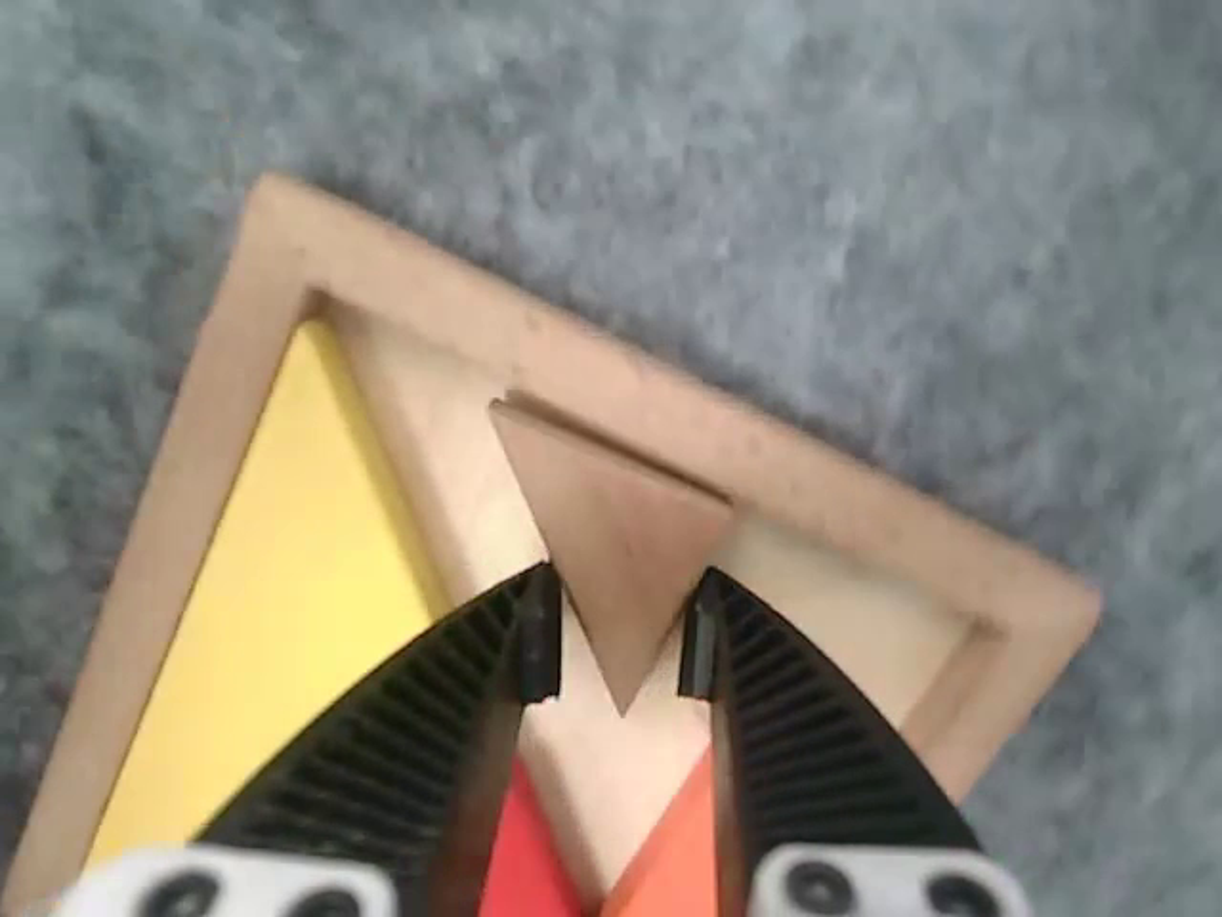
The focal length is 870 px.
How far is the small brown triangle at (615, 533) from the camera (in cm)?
11.8
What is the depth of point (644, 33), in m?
0.104
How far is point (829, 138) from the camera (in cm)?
10.8
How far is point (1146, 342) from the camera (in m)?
0.116
